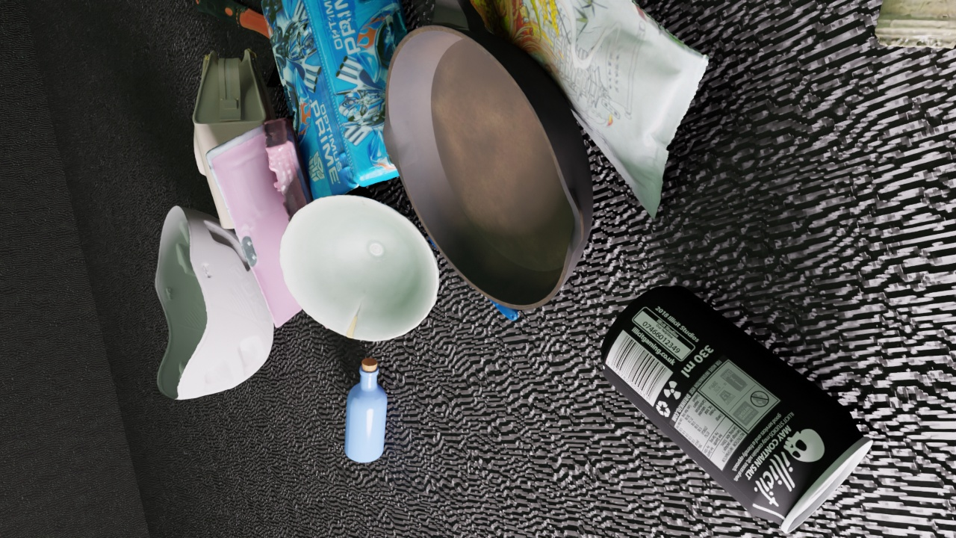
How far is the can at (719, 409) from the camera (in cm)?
41.7
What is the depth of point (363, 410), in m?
0.799
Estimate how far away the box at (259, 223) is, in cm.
77.4
